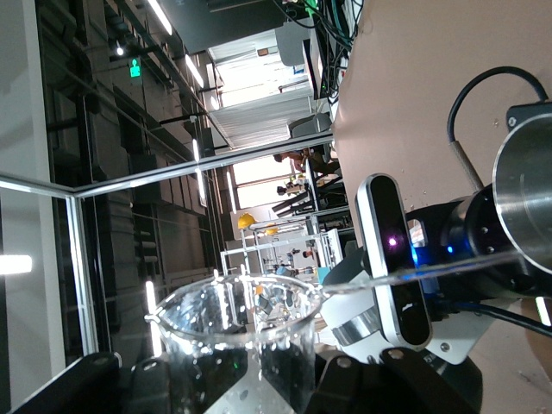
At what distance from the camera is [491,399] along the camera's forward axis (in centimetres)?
45.1

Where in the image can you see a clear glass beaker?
[237, 345]

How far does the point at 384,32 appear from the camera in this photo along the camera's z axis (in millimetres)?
577

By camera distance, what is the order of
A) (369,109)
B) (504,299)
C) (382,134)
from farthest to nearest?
(369,109)
(382,134)
(504,299)

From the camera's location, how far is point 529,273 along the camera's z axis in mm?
166

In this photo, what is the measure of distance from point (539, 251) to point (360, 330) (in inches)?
4.92

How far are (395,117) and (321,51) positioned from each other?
1.725ft

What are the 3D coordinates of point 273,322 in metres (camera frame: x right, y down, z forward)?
(-0.002, 0.044, 0.129)

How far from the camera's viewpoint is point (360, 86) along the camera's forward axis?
0.805m

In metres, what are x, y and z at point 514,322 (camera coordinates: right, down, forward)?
(0.134, 0.065, 0.187)

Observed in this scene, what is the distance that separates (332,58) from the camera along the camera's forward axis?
3.182 feet

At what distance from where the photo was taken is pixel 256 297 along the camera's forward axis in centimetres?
13.2

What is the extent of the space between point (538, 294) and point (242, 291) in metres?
0.153

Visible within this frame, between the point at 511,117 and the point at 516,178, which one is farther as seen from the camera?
the point at 511,117

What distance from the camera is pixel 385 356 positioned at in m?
0.103

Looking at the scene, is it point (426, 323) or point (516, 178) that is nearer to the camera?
point (516, 178)

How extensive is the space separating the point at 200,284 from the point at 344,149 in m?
1.097

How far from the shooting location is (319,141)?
1366mm
